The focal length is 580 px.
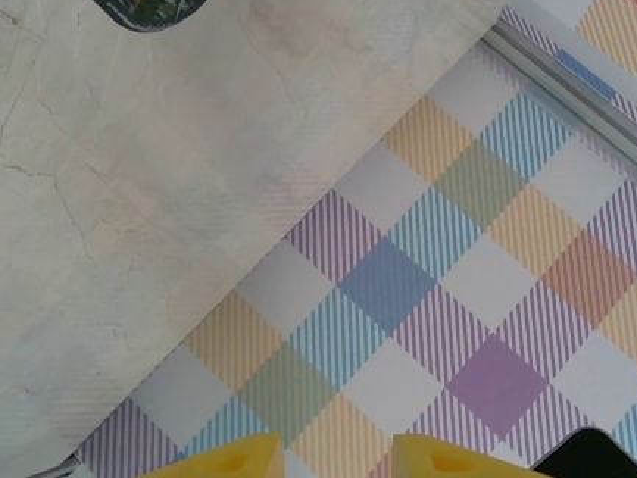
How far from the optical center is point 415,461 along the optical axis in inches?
3.06

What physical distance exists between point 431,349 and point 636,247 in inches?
11.33

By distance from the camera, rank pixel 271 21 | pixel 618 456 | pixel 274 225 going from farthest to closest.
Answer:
pixel 274 225 > pixel 271 21 > pixel 618 456

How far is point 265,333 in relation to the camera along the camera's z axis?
696 mm

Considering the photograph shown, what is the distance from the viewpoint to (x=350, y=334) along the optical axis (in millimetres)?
694

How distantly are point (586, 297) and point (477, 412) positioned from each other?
0.20 metres

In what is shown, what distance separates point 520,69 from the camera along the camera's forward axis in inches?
29.22

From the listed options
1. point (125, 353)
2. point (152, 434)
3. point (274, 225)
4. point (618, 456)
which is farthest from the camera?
point (152, 434)

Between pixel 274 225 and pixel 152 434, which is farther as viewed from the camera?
pixel 152 434

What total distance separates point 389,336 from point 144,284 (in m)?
0.35

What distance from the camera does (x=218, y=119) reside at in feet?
1.06

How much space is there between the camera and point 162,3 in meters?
0.10

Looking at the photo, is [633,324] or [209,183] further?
[633,324]

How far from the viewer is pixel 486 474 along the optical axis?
0.240 ft

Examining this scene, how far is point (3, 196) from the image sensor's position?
0.23 m

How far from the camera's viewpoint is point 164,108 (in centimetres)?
27.4

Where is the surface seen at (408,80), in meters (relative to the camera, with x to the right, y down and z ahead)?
(0.090, -0.159, 0.577)

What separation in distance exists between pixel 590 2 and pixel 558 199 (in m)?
0.23

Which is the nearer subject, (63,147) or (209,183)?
(63,147)

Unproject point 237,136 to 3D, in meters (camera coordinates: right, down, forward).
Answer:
(-0.050, -0.064, 0.360)

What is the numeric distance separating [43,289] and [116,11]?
0.815 ft

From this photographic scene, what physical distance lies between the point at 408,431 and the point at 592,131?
441mm

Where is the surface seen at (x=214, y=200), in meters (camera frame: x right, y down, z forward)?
(-0.073, -0.027, 0.407)
